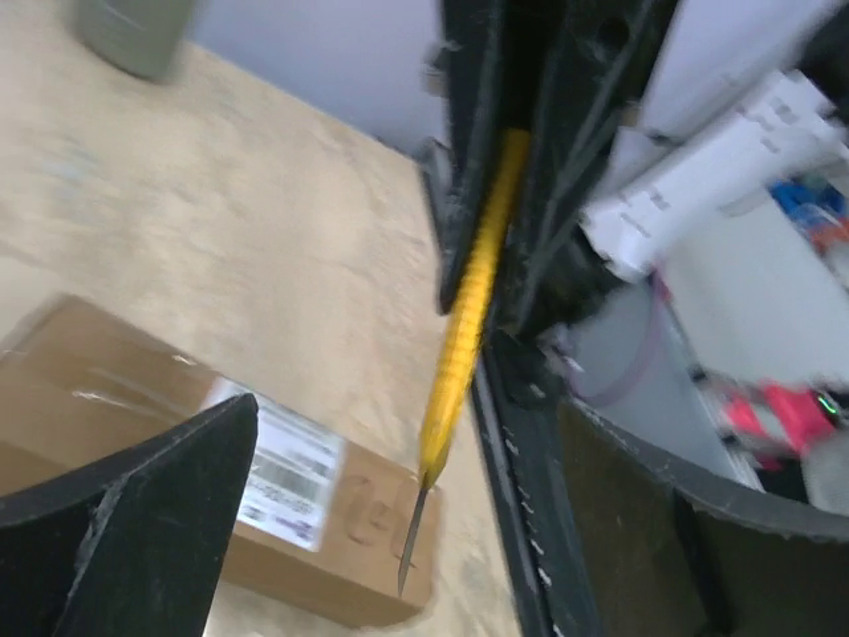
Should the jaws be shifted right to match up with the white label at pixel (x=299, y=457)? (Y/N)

N

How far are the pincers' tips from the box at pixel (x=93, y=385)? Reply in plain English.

Measured from the fingertips, the box at pixel (x=93, y=385) is 0.158 metres away.

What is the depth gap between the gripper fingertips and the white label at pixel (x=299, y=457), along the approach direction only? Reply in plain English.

Only counting the approach direction, the white label at pixel (x=299, y=457) is forward of the fingertip plane by 0.046 metres.

